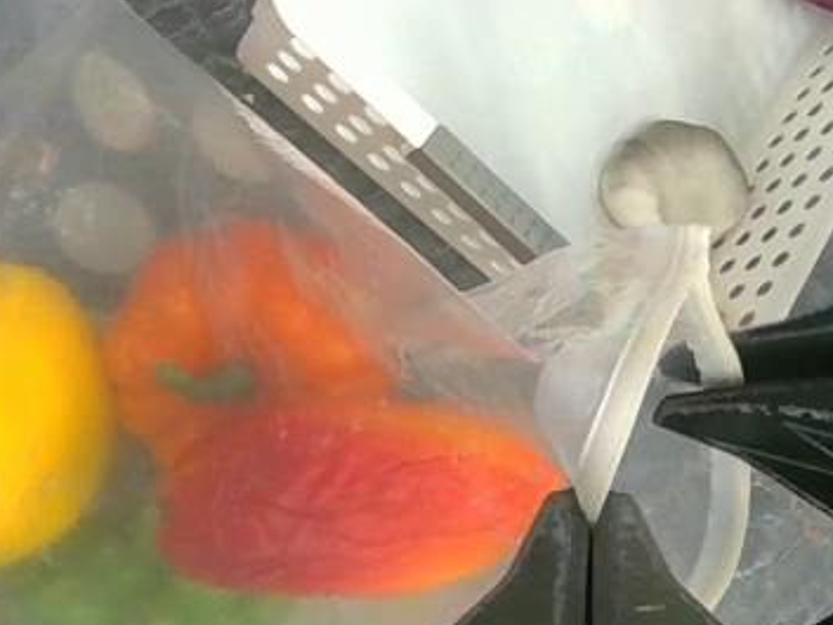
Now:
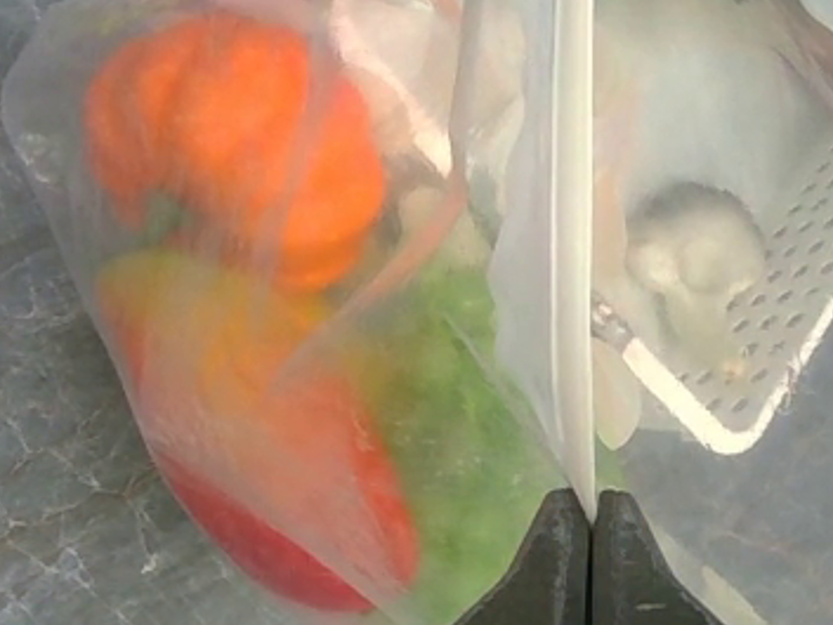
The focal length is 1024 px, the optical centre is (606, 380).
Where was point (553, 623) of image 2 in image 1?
on the gripper
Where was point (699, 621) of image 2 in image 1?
on the gripper
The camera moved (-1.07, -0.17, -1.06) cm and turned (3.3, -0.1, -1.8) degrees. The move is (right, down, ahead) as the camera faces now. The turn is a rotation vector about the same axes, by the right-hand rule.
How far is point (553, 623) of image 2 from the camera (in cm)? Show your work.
Same point in image 1: it moves with the camera, so can't triangulate
Depth by eye: about 9.4 cm
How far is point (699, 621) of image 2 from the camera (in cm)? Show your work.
Same point in image 1: it moves with the camera, so can't triangulate
Depth by eye: about 9.5 cm
